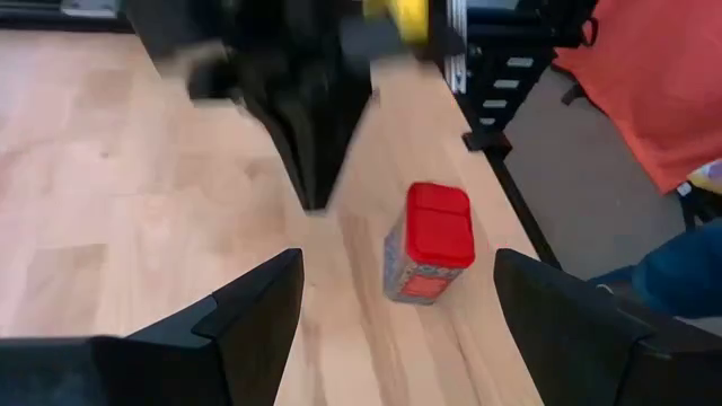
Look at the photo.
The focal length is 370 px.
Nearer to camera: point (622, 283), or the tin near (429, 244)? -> The tin near (429, 244)
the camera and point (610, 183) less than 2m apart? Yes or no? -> Yes
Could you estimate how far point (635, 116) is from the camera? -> Around 1752mm
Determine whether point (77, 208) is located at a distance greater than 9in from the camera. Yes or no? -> Yes
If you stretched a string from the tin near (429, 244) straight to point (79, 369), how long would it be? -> Around 219mm
